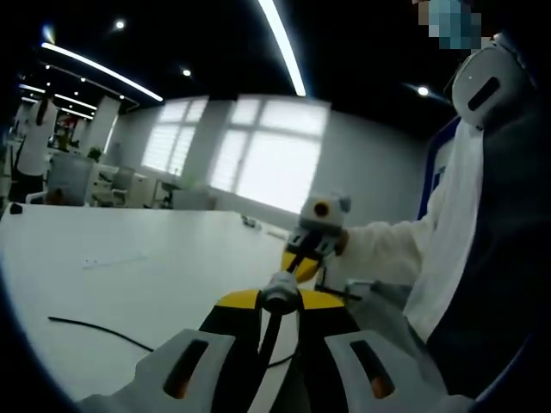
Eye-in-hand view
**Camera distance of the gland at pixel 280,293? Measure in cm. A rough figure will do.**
~9 centimeters

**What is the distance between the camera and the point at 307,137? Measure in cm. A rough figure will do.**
~249 centimeters

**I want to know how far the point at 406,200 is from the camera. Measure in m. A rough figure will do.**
~2.05 meters

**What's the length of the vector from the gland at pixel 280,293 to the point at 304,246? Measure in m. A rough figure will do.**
~0.20 meters

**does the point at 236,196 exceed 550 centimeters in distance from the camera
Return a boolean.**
False

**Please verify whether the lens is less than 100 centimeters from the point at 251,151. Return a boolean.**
False

